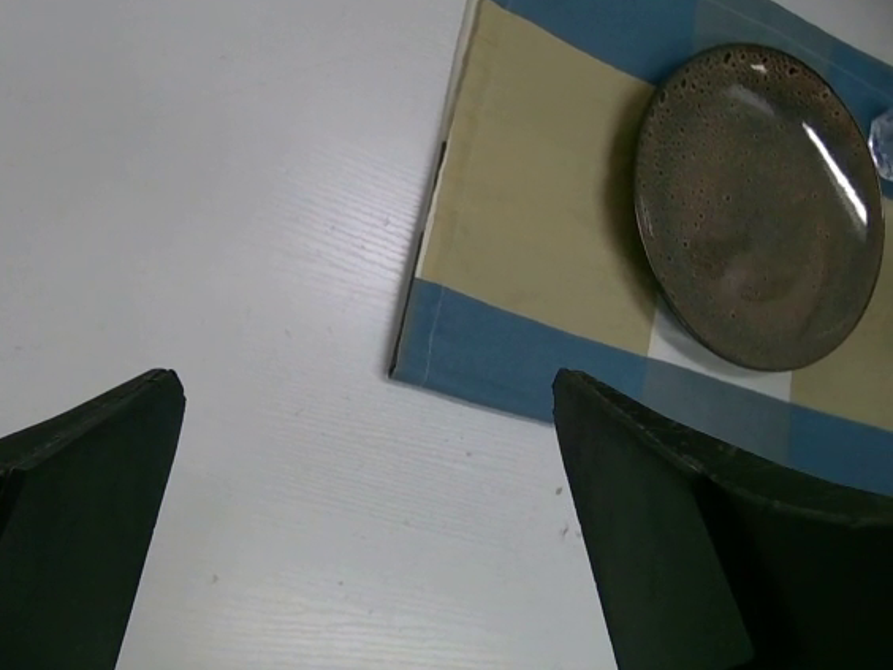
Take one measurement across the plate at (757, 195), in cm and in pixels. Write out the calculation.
True size: about 23.9 cm
Edges: (707, 51), (810, 361)
Size in the image = sqrt((810 - 707)^2 + (361 - 51)^2) = 327 px
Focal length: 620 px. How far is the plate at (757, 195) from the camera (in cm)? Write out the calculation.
Depth = focal length * true size / size in the image = 620 * 23.9 / 327 = 45.3 cm
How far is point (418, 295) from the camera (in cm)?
37.5
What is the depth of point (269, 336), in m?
0.351
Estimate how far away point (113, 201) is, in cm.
33.0
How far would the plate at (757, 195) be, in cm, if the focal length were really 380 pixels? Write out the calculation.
Depth = focal length * true size / size in the image = 380 * 23.9 / 327 = 27.8 cm
